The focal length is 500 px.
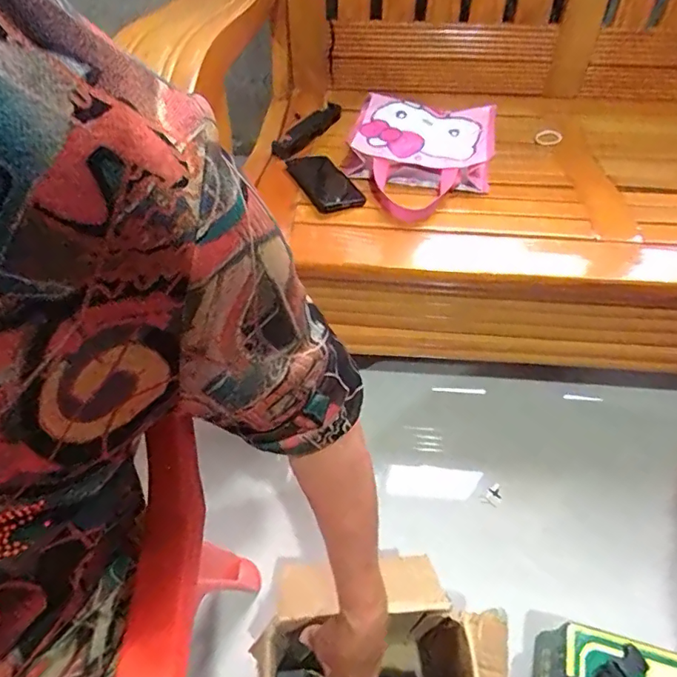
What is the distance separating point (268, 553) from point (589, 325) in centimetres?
61.8

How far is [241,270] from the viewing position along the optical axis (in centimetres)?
20.6

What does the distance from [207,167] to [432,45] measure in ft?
3.453

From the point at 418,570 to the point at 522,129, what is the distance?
2.828 feet

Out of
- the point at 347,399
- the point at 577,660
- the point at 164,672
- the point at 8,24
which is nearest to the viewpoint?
the point at 8,24

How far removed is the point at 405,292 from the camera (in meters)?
0.746

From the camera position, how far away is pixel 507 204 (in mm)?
781

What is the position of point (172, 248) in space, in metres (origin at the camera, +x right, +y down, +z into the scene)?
(-0.057, -0.031, 0.175)

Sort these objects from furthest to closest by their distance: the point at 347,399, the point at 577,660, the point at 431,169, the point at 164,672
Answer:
1. the point at 431,169
2. the point at 577,660
3. the point at 347,399
4. the point at 164,672

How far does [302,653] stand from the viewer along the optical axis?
20.94 inches

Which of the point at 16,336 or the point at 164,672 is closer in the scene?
the point at 16,336

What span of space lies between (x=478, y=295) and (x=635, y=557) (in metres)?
0.511

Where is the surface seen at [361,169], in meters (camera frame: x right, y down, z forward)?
(0.038, -0.282, 0.844)

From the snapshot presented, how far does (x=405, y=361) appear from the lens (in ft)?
3.379

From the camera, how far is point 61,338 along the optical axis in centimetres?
16.7

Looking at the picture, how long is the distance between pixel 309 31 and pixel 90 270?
1023 mm

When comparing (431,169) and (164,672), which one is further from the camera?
(431,169)

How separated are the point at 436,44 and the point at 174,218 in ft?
3.517

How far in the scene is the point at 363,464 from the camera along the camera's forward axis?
403 mm

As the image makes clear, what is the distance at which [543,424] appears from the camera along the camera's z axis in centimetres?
97.5

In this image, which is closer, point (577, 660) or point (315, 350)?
point (315, 350)

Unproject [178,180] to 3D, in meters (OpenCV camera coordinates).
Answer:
(-0.054, -0.054, 0.171)

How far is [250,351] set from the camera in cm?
24.5
